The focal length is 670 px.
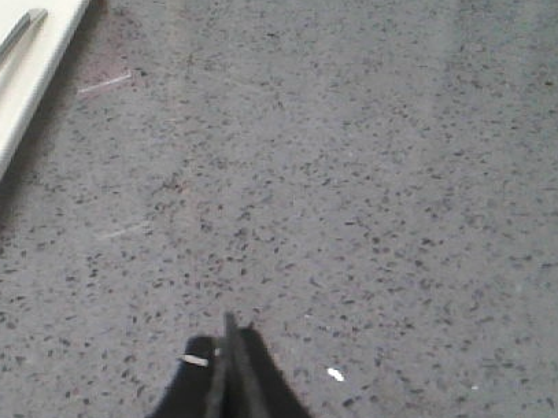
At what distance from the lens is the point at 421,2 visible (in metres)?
0.369

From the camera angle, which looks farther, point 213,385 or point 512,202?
point 512,202

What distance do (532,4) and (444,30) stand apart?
0.202 feet

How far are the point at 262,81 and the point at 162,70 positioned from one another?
0.153 feet

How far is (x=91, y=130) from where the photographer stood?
0.848 feet

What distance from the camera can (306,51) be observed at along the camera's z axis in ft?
1.046

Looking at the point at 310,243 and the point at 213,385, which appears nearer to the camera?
the point at 213,385

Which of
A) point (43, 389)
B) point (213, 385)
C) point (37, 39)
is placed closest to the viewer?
point (213, 385)

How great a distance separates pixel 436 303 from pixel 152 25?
0.724ft

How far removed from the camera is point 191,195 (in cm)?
22.7

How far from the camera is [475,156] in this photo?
0.249 metres

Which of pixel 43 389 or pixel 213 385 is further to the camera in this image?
pixel 43 389

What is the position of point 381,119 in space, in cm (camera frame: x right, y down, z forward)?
(4.0, -3.5, 26.9)

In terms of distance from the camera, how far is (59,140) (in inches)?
9.94

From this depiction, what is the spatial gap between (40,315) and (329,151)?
120mm

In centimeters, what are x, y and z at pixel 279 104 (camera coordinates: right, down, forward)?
(0.0, -4.3, 27.7)

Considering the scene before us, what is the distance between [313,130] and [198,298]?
0.321 feet

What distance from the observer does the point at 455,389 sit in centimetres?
16.8

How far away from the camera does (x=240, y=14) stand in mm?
354

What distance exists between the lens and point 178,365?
17.0 cm

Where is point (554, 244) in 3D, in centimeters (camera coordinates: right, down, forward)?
(8.2, 1.1, 21.2)

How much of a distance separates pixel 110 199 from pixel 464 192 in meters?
0.118

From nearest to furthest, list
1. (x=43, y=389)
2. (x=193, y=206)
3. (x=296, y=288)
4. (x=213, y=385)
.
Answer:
1. (x=213, y=385)
2. (x=43, y=389)
3. (x=296, y=288)
4. (x=193, y=206)
